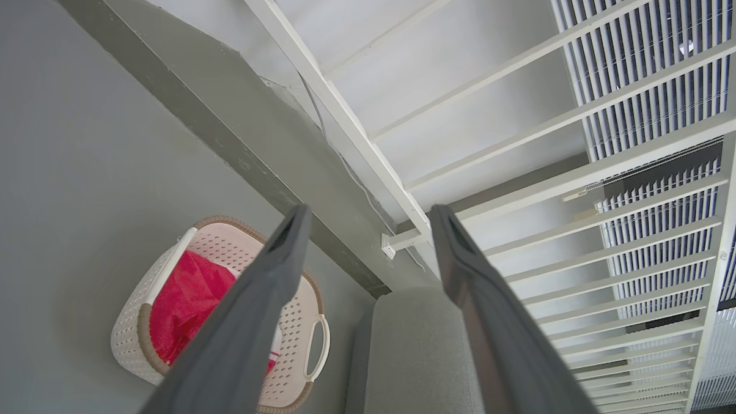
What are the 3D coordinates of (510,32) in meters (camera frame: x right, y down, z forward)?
(0.385, -0.472, 0.784)

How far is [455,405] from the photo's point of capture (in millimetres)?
526

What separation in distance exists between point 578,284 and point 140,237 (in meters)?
1.410

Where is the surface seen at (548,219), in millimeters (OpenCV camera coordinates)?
(643, 43, 1071)

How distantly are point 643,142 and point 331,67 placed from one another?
82.6 cm

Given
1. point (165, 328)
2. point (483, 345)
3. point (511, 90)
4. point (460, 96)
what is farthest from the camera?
point (511, 90)

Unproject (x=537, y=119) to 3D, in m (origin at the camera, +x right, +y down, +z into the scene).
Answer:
(0.539, -0.280, 0.946)

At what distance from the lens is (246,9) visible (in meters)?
0.616

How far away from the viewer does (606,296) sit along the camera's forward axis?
1223 millimetres

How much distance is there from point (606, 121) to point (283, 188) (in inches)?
32.39

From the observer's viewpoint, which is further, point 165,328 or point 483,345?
point 165,328

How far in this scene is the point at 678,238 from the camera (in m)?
0.976

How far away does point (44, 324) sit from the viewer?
32.1cm

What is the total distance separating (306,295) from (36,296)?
0.373 m

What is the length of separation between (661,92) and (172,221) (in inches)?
42.99

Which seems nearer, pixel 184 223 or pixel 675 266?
pixel 184 223

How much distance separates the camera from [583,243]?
3.517 feet

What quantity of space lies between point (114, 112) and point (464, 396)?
0.788 meters

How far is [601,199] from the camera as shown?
0.944m

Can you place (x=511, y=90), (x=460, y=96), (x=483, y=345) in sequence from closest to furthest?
(x=483, y=345), (x=460, y=96), (x=511, y=90)

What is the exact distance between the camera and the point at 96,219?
40.6cm

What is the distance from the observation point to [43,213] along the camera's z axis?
0.353 meters

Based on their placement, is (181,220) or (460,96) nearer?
(181,220)
